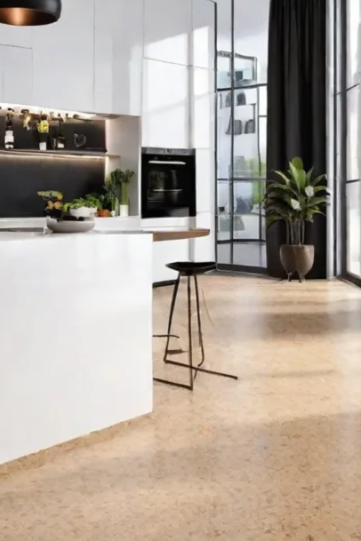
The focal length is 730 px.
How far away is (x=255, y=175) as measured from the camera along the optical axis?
8.51 metres

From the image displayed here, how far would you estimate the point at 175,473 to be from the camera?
2709mm

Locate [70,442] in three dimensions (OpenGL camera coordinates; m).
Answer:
(-0.44, -0.69, -3.02)

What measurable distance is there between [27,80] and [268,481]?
469 centimetres

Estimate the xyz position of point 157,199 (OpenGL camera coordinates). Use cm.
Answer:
(-24, 75, -771)

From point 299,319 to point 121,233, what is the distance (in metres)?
2.80

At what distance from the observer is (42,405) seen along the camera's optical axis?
2.92 metres

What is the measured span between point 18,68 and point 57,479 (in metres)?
4.46

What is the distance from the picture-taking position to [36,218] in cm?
679

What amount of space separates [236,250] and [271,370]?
4691 millimetres

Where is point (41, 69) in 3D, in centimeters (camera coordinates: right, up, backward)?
(-125, 180, -643)

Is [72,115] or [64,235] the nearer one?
[64,235]

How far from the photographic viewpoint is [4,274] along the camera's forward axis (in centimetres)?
275

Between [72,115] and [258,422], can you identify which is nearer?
[258,422]

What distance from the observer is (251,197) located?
28.3ft

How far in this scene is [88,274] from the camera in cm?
308

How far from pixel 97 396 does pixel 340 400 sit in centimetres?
123

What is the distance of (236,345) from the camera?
4860mm

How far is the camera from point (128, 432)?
3.16 meters

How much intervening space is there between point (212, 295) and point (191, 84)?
8.07ft

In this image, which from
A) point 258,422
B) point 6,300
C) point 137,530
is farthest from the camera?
point 258,422

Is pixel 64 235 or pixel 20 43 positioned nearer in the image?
pixel 64 235

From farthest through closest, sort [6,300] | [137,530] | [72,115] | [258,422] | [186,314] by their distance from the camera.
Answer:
[72,115], [186,314], [258,422], [6,300], [137,530]
